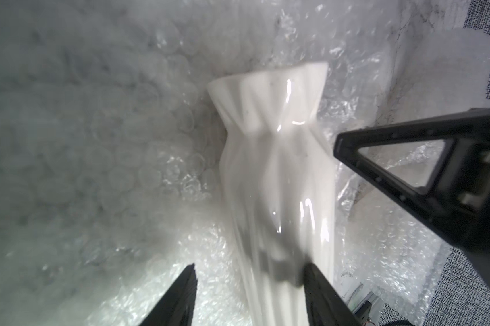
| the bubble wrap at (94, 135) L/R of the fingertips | Left. |
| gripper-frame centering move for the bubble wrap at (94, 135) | 0.056 meters to the left, 0.065 meters up. |
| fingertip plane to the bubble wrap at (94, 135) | 0.007 meters. |
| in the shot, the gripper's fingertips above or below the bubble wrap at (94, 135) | Below. |
